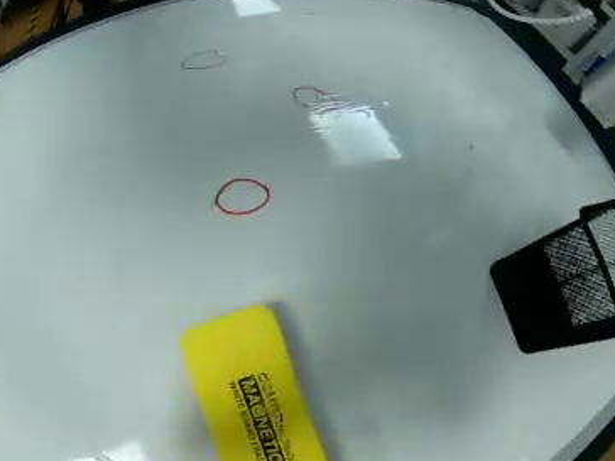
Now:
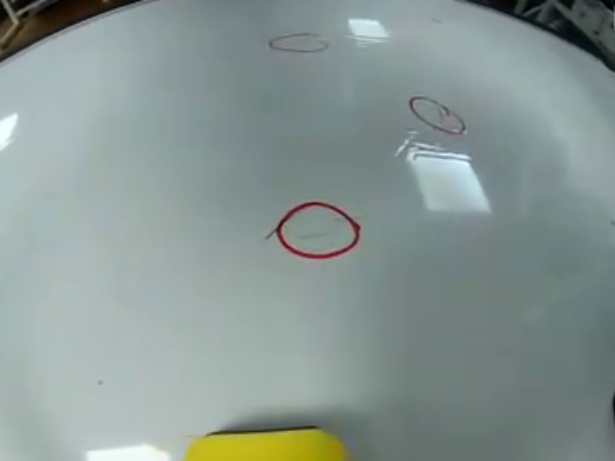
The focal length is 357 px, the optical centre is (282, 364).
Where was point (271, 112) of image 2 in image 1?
[193, 120]
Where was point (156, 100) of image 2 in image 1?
[103, 123]
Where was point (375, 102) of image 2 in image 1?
[268, 97]
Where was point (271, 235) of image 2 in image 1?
[211, 206]
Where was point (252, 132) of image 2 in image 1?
[183, 137]
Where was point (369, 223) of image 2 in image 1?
[278, 184]
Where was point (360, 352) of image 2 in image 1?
[284, 267]
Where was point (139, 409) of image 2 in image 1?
[145, 337]
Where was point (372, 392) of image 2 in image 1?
[298, 291]
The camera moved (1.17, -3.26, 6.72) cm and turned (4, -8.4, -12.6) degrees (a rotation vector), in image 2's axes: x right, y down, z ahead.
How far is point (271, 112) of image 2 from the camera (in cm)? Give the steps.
In image 1: (193, 120)
Lens distortion: too large to triangulate
Depth ≈ 15.3 cm
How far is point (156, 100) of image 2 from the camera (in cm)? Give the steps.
In image 1: (103, 123)
Lens distortion: too large to triangulate
Depth ≈ 15.6 cm
